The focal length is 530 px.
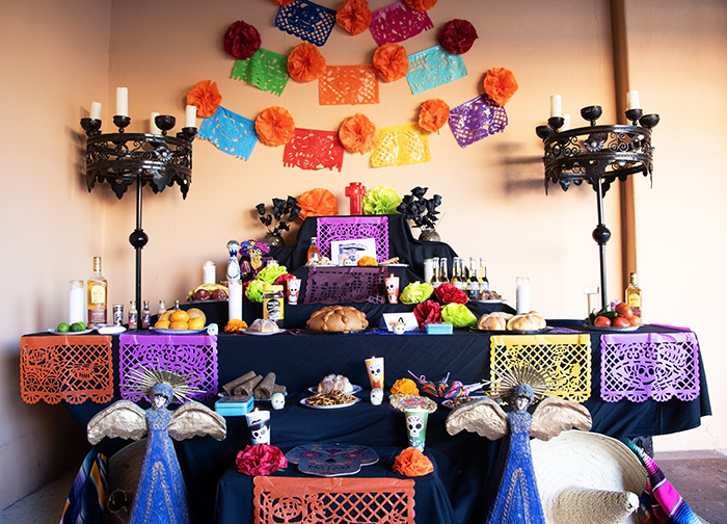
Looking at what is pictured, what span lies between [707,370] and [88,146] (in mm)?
4116

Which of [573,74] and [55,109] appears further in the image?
[573,74]

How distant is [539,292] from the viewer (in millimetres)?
3713

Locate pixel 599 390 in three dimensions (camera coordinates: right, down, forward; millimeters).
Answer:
(1073, 582, 2428)

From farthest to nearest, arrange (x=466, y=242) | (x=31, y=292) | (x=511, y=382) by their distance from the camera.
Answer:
1. (x=466, y=242)
2. (x=31, y=292)
3. (x=511, y=382)

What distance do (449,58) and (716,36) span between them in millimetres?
1782

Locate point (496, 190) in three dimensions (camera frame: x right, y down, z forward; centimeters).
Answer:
(93, -50, 374)

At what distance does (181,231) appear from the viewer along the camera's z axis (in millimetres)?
3781

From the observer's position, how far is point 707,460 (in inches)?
129

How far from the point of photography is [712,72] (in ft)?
11.8

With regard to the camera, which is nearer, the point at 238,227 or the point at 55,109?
the point at 55,109

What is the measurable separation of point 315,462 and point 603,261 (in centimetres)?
221

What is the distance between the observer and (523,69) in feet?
12.4

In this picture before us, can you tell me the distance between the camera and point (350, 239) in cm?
337

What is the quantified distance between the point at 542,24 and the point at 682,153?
1311 mm

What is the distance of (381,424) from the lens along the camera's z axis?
7.18ft

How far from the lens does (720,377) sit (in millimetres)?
3479

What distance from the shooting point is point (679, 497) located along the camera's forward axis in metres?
2.19

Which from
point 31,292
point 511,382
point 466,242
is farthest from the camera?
point 466,242

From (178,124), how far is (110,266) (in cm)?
112

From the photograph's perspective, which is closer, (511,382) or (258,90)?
(511,382)

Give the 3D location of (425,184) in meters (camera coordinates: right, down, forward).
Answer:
(0.43, -0.54, 3.75)

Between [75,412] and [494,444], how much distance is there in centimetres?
194
